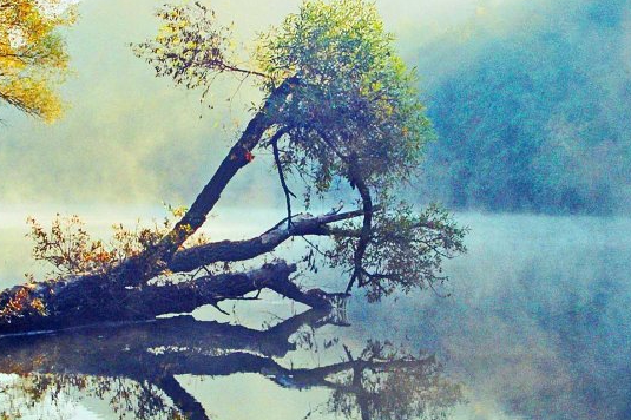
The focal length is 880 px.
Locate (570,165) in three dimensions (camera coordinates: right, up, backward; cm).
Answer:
(1833, 320, -6497)

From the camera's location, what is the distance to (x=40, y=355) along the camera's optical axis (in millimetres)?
12625

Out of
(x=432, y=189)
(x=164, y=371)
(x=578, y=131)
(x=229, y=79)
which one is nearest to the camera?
(x=164, y=371)

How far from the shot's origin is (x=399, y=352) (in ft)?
43.2

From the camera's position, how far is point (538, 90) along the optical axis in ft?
239

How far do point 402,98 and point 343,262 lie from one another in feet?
10.8

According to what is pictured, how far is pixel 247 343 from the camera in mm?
14100

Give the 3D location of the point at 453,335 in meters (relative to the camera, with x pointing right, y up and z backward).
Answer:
(2.26, -2.07, -14.72)

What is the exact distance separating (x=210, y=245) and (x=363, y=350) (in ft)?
14.6

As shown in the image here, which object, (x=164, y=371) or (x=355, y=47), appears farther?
(x=355, y=47)

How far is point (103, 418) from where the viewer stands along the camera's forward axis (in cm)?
891

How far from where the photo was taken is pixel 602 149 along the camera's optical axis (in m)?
63.5

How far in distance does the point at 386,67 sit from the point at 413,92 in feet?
2.78

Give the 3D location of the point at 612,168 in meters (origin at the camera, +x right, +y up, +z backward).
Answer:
(20.45, 2.90, -62.30)

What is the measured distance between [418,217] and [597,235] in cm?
2964

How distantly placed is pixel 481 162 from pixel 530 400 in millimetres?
64131

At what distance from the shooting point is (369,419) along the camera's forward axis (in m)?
9.17

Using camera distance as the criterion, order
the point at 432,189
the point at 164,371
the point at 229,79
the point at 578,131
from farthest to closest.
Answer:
the point at 432,189
the point at 578,131
the point at 229,79
the point at 164,371

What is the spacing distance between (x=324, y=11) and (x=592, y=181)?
51234 mm

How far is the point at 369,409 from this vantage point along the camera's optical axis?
9576mm

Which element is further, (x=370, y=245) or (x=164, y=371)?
(x=370, y=245)

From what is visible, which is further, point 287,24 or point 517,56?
point 517,56

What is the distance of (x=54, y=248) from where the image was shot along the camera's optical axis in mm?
15944
